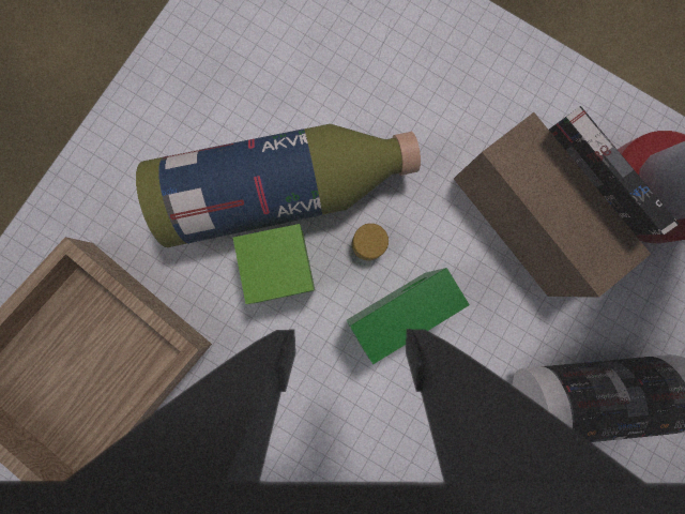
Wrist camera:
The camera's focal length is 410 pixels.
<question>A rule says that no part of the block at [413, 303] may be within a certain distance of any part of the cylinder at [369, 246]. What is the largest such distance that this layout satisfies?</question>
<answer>around 2.9 cm</answer>
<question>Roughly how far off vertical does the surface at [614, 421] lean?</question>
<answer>around 75°</answer>
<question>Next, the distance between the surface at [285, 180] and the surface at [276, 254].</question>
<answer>around 5.0 cm</answer>
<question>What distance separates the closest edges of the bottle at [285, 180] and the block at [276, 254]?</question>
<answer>around 0.6 cm</answer>
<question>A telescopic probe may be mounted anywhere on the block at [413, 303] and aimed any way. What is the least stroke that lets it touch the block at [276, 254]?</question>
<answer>around 3.4 cm</answer>
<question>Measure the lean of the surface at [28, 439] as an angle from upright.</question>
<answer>around 1°</answer>
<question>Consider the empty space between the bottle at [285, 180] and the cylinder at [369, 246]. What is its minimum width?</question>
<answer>around 1.6 cm</answer>
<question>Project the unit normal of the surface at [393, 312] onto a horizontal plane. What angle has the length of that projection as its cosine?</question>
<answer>around 90°</answer>
